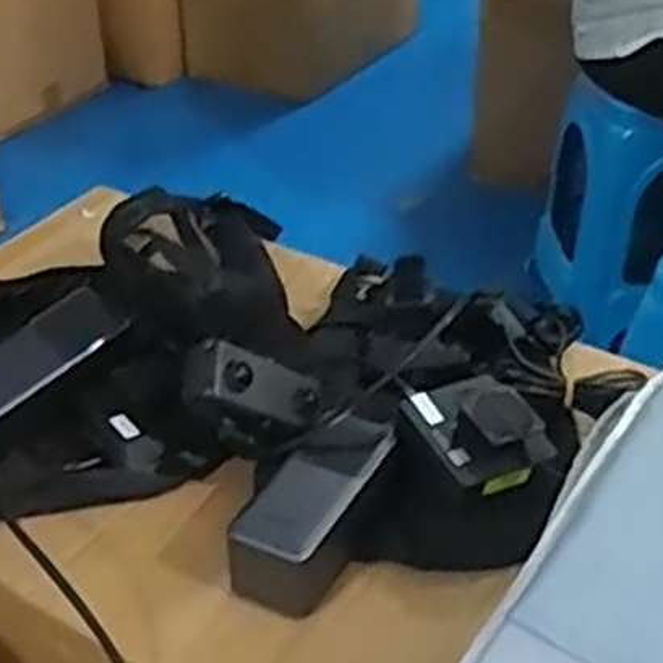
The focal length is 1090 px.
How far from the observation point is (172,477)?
2.340 feet

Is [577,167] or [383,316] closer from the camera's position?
[383,316]

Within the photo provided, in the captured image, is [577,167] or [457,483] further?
[577,167]

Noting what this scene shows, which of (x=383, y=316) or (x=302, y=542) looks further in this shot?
(x=383, y=316)

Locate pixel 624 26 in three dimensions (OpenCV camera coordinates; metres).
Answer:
(0.454, -0.473, 1.701)

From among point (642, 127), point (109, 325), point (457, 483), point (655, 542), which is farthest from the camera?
point (642, 127)

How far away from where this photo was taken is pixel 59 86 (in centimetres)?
281.7

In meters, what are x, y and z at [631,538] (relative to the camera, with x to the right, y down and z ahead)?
(0.134, 0.093, 0.498)

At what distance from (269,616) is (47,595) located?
0.135 meters

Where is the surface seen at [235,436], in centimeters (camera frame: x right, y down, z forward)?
(-5.9, 6.5, 67.1)

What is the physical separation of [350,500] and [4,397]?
24.8cm

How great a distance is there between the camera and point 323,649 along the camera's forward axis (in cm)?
60.6

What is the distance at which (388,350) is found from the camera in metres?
0.790

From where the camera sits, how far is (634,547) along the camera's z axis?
49.5cm

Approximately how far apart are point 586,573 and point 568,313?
0.345 meters

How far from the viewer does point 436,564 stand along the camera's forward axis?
65.4cm

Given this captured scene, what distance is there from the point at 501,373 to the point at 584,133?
1224 mm

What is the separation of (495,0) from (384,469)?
5.698 feet

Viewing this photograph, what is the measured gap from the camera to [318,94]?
2918mm

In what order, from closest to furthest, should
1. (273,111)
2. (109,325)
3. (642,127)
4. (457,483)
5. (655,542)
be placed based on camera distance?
1. (655,542)
2. (457,483)
3. (109,325)
4. (642,127)
5. (273,111)

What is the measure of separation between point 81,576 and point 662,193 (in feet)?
4.596

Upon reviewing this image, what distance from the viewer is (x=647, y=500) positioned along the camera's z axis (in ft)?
1.682

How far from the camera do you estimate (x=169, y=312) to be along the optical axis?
0.771m
